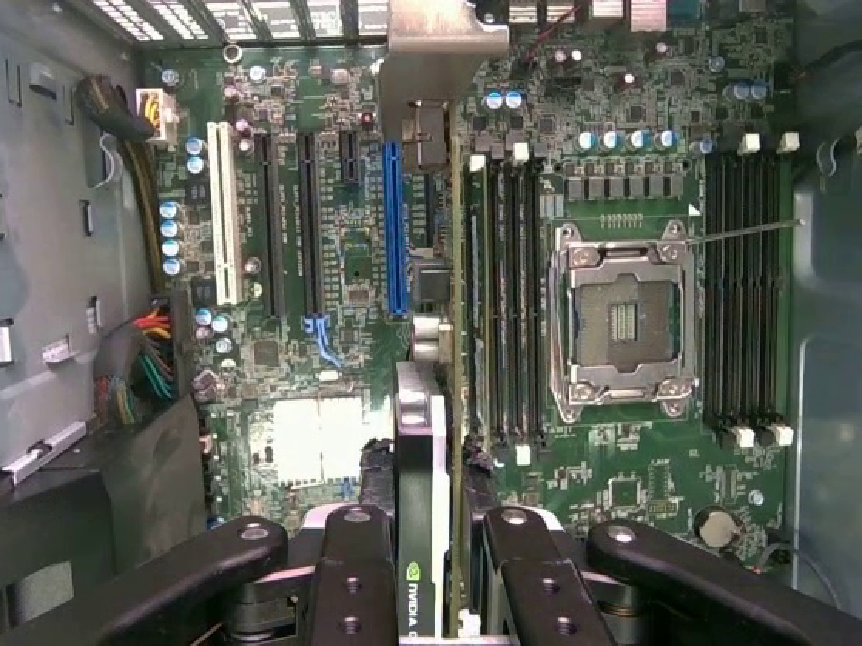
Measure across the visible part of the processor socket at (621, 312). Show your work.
Actual size ≈ 8.3 cm
Endpoints: (620, 242), (624, 403)
Size in the image = √((624 − 620)² + (403 − 242)²) = 161 px
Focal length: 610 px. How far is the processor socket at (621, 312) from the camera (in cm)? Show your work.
Depth = focal length × actual size / size in the image = 610 × 8.3 / 161 = 31.4 cm
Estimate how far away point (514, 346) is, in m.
0.31
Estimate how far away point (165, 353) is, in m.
0.28
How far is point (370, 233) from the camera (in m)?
0.30
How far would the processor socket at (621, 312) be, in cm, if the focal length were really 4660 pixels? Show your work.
Depth = focal length × actual size / size in the image = 4660 × 8.3 / 161 = 240.2 cm
